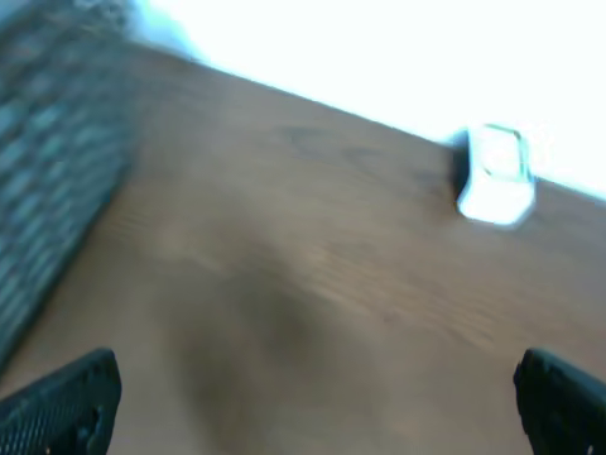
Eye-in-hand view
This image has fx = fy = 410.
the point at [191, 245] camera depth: 43.6 centimetres
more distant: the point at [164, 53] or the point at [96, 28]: the point at [164, 53]
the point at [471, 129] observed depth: 55.0 centimetres
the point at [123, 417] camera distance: 32.7 centimetres
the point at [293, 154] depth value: 55.7 centimetres
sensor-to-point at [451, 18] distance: 51.3 centimetres
